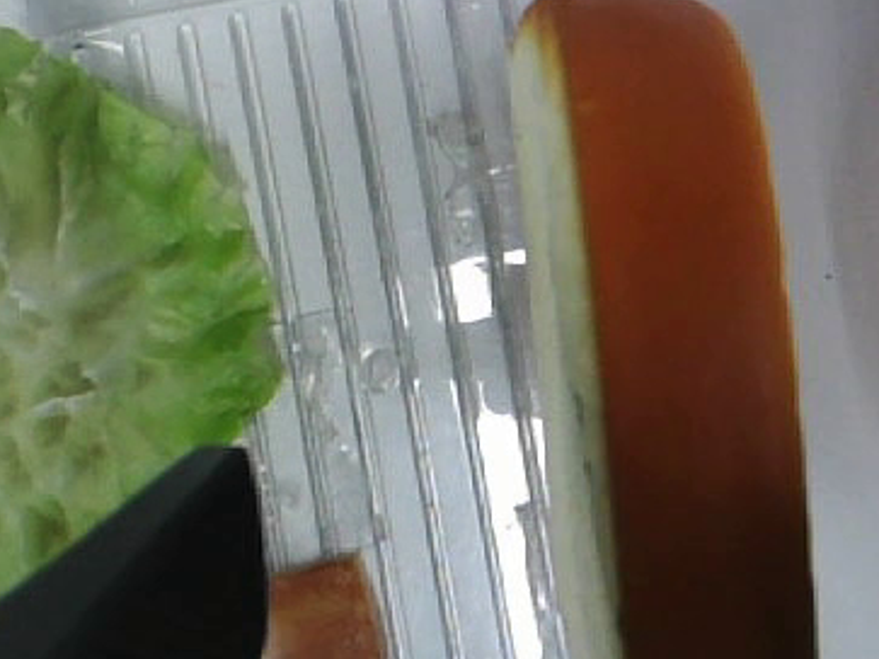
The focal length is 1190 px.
If a depth image from this camera shows near things brighter, would the lettuce at (44, 291) appear darker than the bread at (647, 195)?
a) no b) yes
b
Along the image's horizontal, which way should someone push the lettuce at (44, 291) to move it toward the bread at (647, 195), left or right?
a) right b) left
a
Would it be wrong to say the bread at (647, 195) is in the left half of the picture?
a) yes b) no
a
If a sonar at the camera pinged, whose echo would come back first, the bread at (647, 195) or the lettuce at (44, 291)?
a) the bread b) the lettuce
a
